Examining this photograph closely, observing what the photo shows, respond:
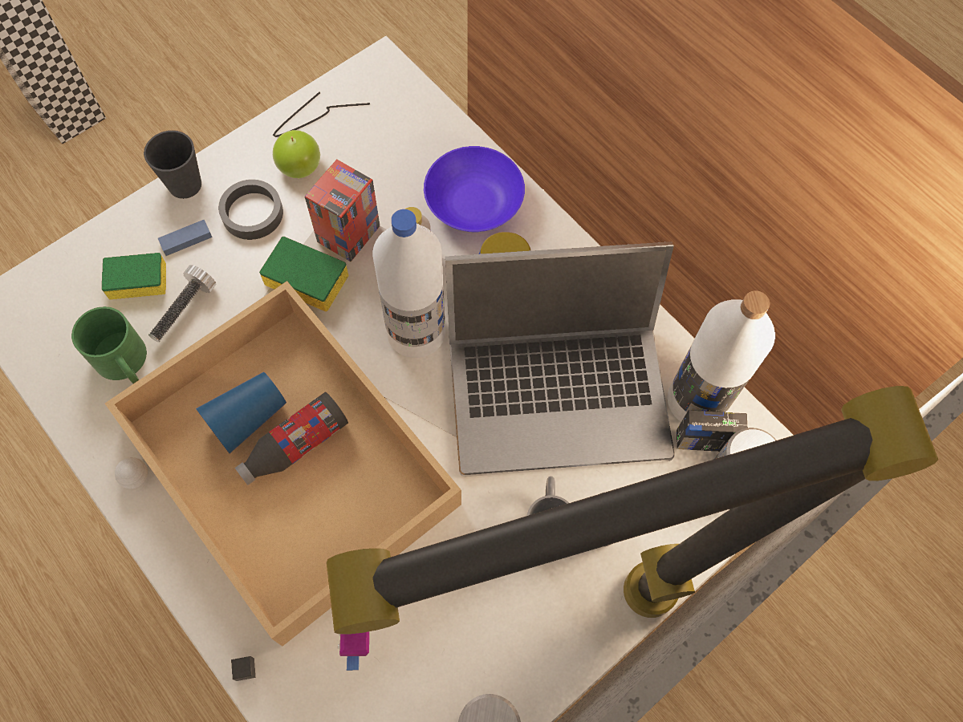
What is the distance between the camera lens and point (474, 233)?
4.913 ft

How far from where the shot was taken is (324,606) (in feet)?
4.031

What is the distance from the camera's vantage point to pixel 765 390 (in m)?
1.757

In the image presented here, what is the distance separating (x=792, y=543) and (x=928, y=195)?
55.6 centimetres

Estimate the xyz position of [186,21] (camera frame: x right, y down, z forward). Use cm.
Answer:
(-81.4, -93.8, 262.6)

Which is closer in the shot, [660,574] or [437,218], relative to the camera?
[660,574]

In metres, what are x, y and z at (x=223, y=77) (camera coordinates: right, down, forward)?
(-0.692, -0.761, 2.550)

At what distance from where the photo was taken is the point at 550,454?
1338 millimetres

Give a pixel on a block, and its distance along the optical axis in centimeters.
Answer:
[184,237], 146.8 centimeters

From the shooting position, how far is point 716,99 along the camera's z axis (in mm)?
1363

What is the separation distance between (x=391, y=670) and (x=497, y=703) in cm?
18.0

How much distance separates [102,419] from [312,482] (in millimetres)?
322

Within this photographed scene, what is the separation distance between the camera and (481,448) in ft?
4.398

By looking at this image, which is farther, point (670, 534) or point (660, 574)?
point (670, 534)

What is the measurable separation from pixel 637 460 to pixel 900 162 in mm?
512

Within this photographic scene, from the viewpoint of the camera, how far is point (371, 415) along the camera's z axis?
4.485ft

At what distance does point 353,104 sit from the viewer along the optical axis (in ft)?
5.217

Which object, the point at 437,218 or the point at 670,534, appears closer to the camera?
the point at 670,534
